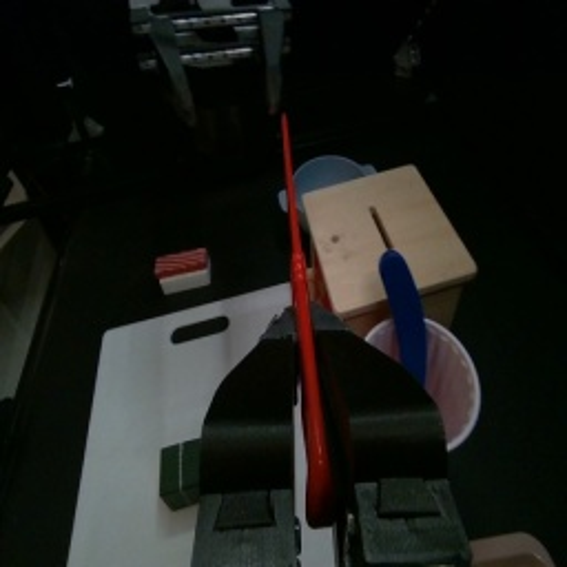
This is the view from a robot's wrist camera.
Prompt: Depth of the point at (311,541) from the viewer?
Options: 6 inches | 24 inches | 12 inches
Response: 12 inches

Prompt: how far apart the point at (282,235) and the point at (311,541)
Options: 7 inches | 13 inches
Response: 13 inches

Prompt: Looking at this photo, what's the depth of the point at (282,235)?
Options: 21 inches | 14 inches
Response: 21 inches

